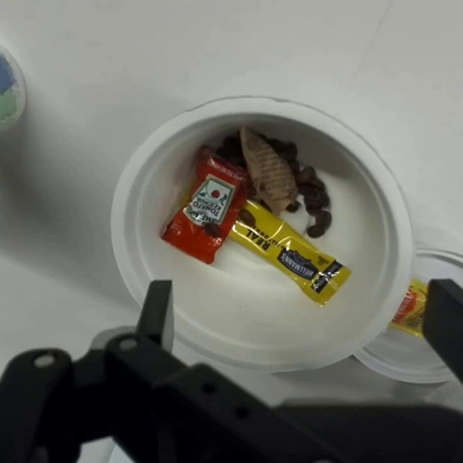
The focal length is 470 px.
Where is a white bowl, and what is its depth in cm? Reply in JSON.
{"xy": [260, 357], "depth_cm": 25.5}
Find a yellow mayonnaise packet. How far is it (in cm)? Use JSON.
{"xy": [292, 253], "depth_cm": 25.8}
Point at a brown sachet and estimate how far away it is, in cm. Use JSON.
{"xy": [269, 171], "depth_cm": 24.0}
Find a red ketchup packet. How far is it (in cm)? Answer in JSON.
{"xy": [210, 206], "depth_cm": 25.8}
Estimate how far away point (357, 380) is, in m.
0.310
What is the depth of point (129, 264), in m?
0.252
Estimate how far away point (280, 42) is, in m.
0.237
